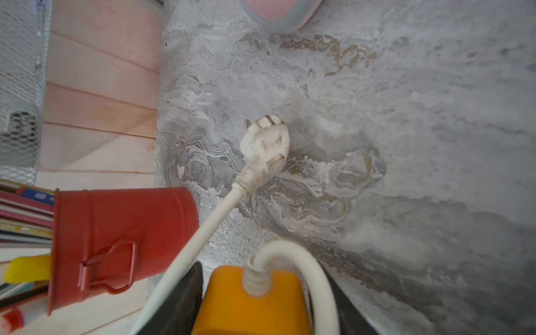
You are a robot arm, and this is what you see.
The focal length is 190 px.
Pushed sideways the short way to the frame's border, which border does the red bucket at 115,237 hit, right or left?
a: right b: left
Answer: b
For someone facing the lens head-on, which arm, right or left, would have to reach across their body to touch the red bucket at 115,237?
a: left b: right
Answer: a
